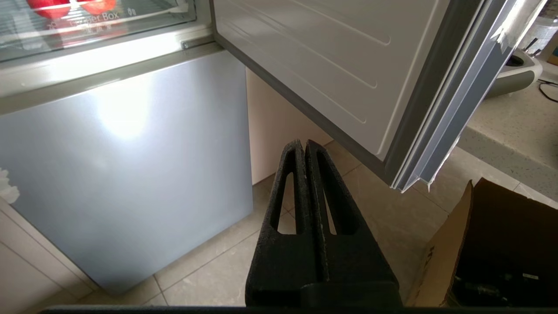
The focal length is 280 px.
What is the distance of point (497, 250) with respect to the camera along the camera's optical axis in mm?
1044

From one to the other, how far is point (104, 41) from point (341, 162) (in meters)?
1.167

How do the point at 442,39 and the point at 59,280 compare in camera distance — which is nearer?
the point at 442,39

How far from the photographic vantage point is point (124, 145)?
27.15 inches

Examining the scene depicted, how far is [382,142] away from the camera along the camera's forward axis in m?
0.382

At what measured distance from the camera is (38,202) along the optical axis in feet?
2.087

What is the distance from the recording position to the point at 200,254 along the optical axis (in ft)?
3.771

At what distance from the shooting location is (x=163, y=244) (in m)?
0.994

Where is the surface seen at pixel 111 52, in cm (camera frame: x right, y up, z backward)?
(-36.6, 23.0, -61.6)

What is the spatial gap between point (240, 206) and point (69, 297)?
66.4 cm

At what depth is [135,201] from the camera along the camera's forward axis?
80.5 centimetres

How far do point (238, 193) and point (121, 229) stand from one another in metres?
0.416

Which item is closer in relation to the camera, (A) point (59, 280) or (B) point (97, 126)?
(B) point (97, 126)

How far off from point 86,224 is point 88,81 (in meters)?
0.389

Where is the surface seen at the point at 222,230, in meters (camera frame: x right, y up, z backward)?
(-0.238, -0.306, -1.185)

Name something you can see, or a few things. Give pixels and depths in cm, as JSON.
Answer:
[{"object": "cardboard box", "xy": [479, 244], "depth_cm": 106.5}]

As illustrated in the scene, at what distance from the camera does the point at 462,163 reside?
1.522 meters

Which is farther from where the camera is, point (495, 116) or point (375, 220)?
point (375, 220)
